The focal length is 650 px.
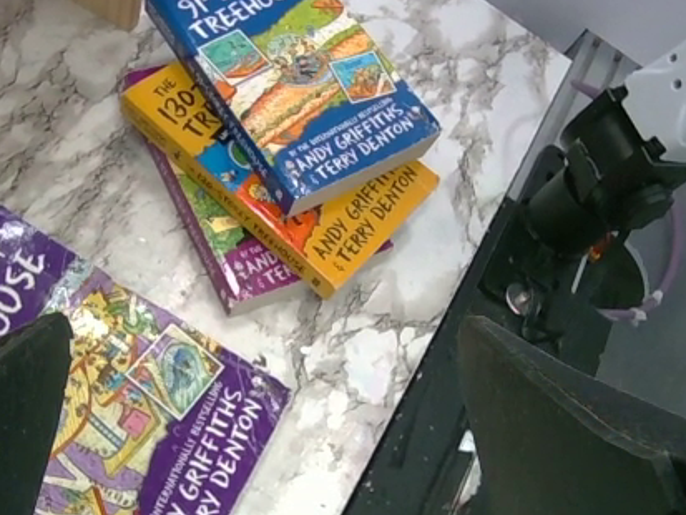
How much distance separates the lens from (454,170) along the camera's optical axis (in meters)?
0.582

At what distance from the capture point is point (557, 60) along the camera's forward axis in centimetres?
72.9

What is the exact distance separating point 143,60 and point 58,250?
8.65 inches

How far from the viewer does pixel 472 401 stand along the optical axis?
0.142 meters

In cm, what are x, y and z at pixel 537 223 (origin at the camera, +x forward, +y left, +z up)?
(55.2, -16.0, 2.8)

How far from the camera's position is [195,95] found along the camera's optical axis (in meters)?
0.451

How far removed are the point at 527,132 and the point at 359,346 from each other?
0.313 metres

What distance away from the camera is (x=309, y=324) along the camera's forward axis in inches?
17.81

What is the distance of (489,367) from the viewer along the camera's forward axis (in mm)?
129

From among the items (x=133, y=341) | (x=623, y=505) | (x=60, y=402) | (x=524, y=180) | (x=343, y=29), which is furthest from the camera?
(x=524, y=180)

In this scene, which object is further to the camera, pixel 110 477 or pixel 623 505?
pixel 110 477

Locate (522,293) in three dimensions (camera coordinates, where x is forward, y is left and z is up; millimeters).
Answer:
(530, -142, -28)

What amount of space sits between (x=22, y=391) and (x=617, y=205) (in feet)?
1.453

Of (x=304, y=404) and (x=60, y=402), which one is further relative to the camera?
(x=304, y=404)

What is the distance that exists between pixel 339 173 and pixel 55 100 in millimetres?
218

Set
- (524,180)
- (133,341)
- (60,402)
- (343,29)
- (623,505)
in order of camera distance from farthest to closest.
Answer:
(524,180) → (343,29) → (133,341) → (60,402) → (623,505)

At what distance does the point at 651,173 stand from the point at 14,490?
436 millimetres

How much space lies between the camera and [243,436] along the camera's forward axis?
347 millimetres

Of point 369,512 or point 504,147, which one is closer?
point 369,512

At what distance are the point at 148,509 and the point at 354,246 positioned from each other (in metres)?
0.208

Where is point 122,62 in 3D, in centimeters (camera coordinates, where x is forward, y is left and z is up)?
(49.9, 17.4, 15.4)

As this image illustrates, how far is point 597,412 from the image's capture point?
3.61 inches

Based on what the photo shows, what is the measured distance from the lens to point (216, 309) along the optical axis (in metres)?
0.430
